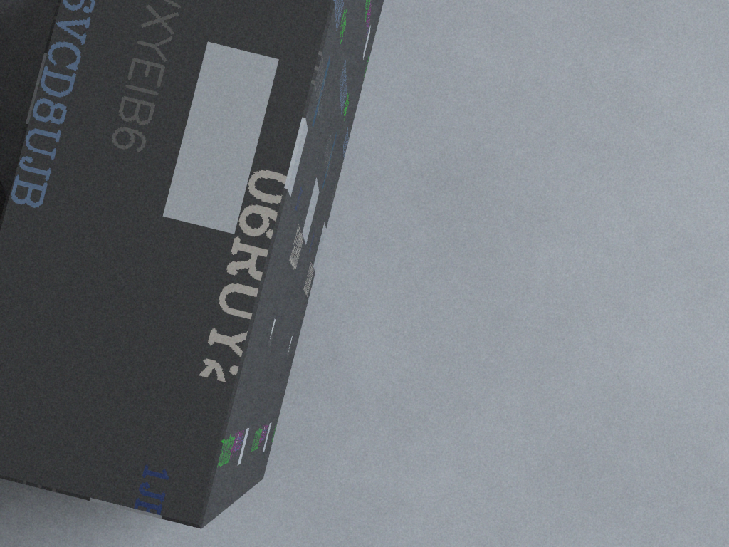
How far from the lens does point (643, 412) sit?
740 millimetres

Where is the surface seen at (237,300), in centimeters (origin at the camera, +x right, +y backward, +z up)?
(-2.9, -44.8, -0.6)

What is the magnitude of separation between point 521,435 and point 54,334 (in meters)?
0.322

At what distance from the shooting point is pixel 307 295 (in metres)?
0.718

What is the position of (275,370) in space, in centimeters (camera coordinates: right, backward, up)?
(-2.8, -61.4, -3.0)

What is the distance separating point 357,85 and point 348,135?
3.9 centimetres

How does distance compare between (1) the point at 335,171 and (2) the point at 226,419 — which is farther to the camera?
(1) the point at 335,171

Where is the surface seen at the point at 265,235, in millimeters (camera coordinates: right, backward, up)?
(-22, -449, 9)

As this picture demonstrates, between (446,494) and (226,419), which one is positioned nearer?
(226,419)

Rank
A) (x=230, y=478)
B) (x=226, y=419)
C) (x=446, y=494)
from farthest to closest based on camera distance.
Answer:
(x=446, y=494), (x=230, y=478), (x=226, y=419)

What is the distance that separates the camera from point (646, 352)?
741mm

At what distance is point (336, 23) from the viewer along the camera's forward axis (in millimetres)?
479

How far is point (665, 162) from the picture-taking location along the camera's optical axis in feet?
2.447

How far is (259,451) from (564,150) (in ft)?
0.593

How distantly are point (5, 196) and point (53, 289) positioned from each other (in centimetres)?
29.6

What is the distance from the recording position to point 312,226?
0.620 metres

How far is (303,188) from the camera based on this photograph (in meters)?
0.516

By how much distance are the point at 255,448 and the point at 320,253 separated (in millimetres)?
141

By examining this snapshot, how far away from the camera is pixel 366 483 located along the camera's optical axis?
2.421 feet

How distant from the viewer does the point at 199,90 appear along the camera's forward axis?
1.480ft

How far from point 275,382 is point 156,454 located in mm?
194

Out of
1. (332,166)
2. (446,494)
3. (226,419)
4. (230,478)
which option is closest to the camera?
(226,419)
